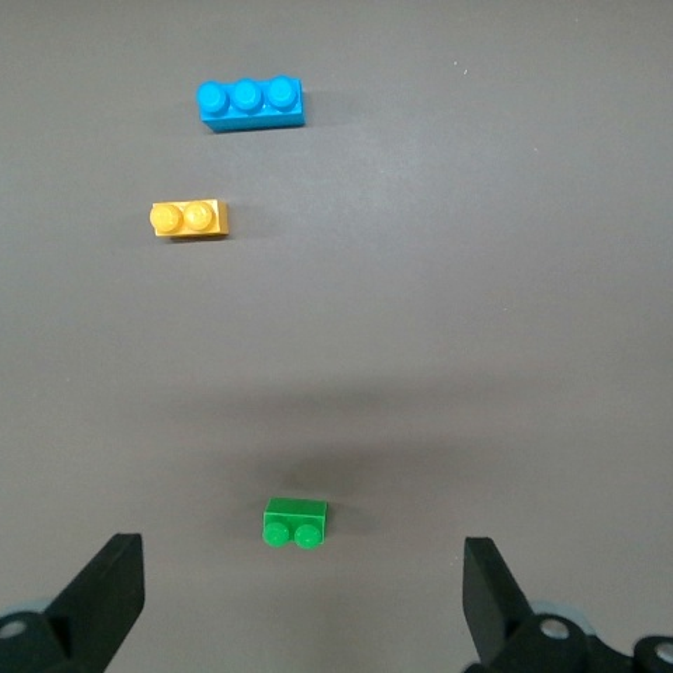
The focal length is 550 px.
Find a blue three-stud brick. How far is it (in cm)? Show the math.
Pixel: (247, 104)
Endpoints: (200, 108), (302, 100)
Span in the image = √((302 − 200)² + (108 − 100)²) = 102 px
Real span ≈ 9.3 cm
Depth = focal length × real span / span in the image = 550 × 9.3 / 102 = 50.1 cm
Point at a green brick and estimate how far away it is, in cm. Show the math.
Pixel: (290, 519)
Endpoints: (263, 520), (325, 525)
Span in the image = √((325 − 263)² + (525 − 520)²) = 62 px
Real span ≈ 6.3 cm
Depth = focal length × real span / span in the image = 550 × 6.3 / 62 = 55.9 cm
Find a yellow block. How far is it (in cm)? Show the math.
Pixel: (173, 218)
Endpoints: (150, 220), (226, 217)
Span in the image = √((226 − 150)² + (220 − 217)²) = 76 px
Real span ≈ 6.9 cm
Depth = focal length × real span / span in the image = 550 × 6.9 / 76 = 49.9 cm
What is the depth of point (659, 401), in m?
0.565
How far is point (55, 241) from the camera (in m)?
0.558
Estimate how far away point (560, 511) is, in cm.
58.4
